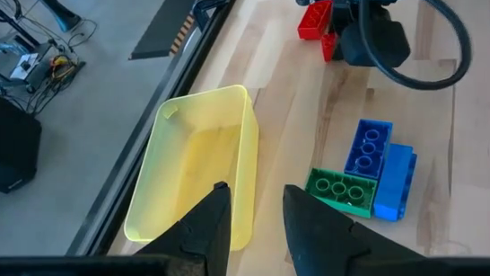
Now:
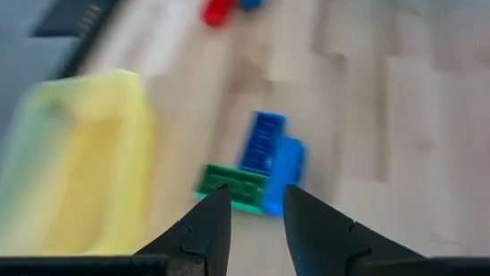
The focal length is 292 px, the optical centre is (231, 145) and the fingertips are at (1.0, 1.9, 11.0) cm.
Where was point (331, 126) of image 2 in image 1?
[445, 132]
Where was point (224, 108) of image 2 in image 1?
[325, 117]
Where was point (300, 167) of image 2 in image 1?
[411, 173]
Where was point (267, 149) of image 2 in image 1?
[373, 155]
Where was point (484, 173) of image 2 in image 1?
out of view
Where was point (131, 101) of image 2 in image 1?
[243, 111]
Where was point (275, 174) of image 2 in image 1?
[383, 179]
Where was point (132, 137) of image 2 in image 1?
[248, 142]
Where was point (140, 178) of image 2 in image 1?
[252, 179]
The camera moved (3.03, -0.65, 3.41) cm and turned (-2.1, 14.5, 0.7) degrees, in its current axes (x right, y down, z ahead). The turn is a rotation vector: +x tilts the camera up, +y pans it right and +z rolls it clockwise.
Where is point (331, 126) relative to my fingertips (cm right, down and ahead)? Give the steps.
Same point in image 1: (445, 132)
Lens distortion: small, but the point shifts too little to triangulate reliably
Estimated depth: about 29.6 cm
Right of the camera = (x - centre x) * depth / focal length = (331 - 231) * 29.6 / 292 = 10.1 cm
Down from the camera = (y - centre y) * depth / focal length = (126 - 145) * 29.6 / 292 = -1.9 cm
From the fingertips = (right, down, depth) - fingertips = (10.1, -1.9, 29.6) - (1.0, 1.9, 11.0) = (9.1, -3.8, 18.6) cm
Between the fingers? no
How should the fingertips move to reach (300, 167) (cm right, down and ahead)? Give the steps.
Same point in image 1: (411, 173)
Lens distortion: small, but the point shifts too little to triangulate reliably
Estimated depth: about 26.3 cm
Right of the camera = (x - centre x) * depth / focal length = (300 - 231) * 26.3 / 292 = 6.2 cm
Down from the camera = (y - centre y) * depth / focal length = (167 - 145) * 26.3 / 292 = 2.0 cm
From the fingertips = (right, down, depth) - fingertips = (6.2, 2.0, 26.3) - (1.0, 1.9, 11.0) = (5.2, 0.1, 15.3) cm
Between the fingers? no
